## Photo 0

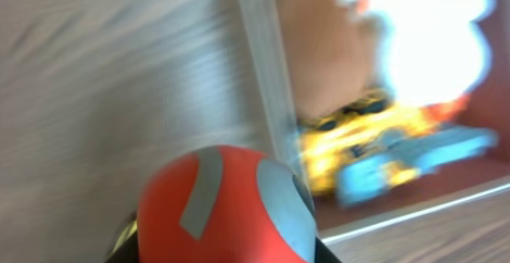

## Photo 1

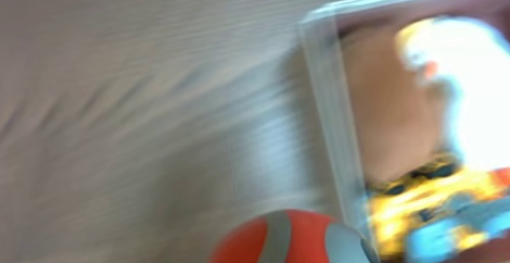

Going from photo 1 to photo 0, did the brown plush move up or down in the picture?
up
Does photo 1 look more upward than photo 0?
yes
